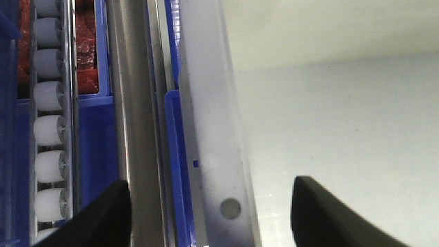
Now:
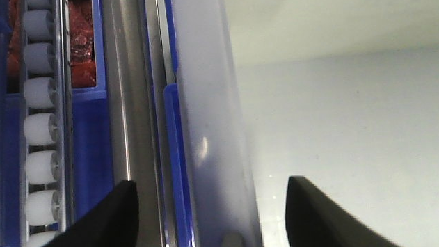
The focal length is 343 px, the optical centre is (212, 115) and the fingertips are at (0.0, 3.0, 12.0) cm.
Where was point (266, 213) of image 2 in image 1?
[263, 210]
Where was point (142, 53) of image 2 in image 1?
[145, 60]
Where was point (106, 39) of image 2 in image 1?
[111, 46]
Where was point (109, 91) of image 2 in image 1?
[115, 95]
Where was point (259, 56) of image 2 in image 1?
[256, 62]
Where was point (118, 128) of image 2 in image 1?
[123, 130]
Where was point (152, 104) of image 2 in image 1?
[155, 109]
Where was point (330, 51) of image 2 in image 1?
[323, 58]
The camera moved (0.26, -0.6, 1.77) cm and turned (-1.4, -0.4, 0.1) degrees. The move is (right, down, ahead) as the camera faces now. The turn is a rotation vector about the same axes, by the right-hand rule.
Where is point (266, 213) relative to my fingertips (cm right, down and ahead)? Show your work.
Same point in image 1: (263, 210)
Lens distortion: small, but the parallax is too slight for a reliable depth
Depth ~ 30.2 cm
Right of the camera = (x - centre x) * depth / focal length = (266 - 212) * 30.2 / 343 = 4.8 cm
Down from the camera = (y - centre y) * depth / focal length = (213 - 115) * 30.2 / 343 = 8.6 cm
From the fingertips = (right, down, depth) - fingertips = (4.8, 8.6, 30.2) - (0.0, 3.0, 12.0) = (4.8, 5.6, 18.2) cm
Between the fingers? no
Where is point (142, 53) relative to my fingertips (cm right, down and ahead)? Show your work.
Same point in image 1: (145, 60)
Lens distortion: small
Without the rotation = (145, 60) rotated by (1.4, 0.4, -0.1) degrees = (147, 52)
Disparity in x = 147 - 142 = 5 px, too small to triangulate
Depth ~ 32.1 cm
Right of the camera = (x - centre x) * depth / focal length = (142 - 212) * 32.1 / 343 = -6.6 cm
Down from the camera = (y - centre y) * depth / focal length = (53 - 115) * 32.1 / 343 = -5.8 cm
From the fingertips = (right, down, depth) - fingertips = (-6.6, -5.8, 32.1) - (0.0, 3.0, 12.0) = (-6.6, -8.8, 20.1) cm
Between the fingers? no
